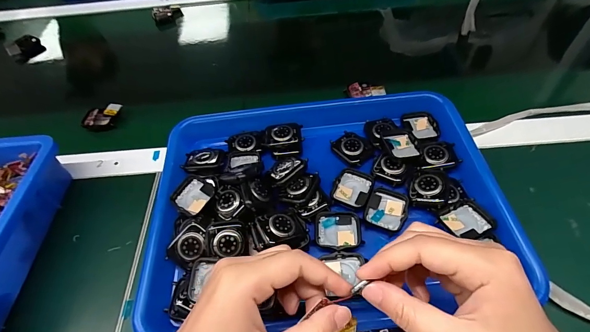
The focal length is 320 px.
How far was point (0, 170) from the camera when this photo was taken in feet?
1.167

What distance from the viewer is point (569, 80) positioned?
770mm

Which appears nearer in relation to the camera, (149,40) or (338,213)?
(338,213)

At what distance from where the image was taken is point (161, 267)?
28.1 centimetres

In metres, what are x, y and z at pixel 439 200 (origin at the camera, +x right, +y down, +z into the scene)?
(0.137, 0.033, 0.299)

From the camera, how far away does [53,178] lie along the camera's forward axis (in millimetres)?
349

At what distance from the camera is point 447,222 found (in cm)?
29.1

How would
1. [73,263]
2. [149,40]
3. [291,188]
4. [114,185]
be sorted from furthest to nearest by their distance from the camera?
1. [149,40]
2. [114,185]
3. [73,263]
4. [291,188]

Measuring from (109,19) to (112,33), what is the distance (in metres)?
0.055

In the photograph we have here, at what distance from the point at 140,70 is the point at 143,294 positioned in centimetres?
142.1

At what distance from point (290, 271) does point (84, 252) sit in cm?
31.3

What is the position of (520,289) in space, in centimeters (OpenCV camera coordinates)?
(11.7, 6.4, 16.4)

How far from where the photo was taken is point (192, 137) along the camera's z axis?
1.240 feet

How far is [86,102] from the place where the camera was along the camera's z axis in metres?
1.407

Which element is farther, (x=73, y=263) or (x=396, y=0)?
(x=396, y=0)

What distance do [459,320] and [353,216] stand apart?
144 mm

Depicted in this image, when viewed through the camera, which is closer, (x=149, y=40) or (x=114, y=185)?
(x=114, y=185)

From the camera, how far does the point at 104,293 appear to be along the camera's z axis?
384 millimetres

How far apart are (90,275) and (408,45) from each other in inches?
32.40

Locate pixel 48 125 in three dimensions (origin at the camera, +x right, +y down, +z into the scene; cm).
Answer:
(-99.3, -16.3, 127.3)

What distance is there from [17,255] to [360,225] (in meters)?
0.327

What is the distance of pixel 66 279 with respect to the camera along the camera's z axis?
35.0cm

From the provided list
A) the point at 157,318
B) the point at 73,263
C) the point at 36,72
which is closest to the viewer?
the point at 157,318
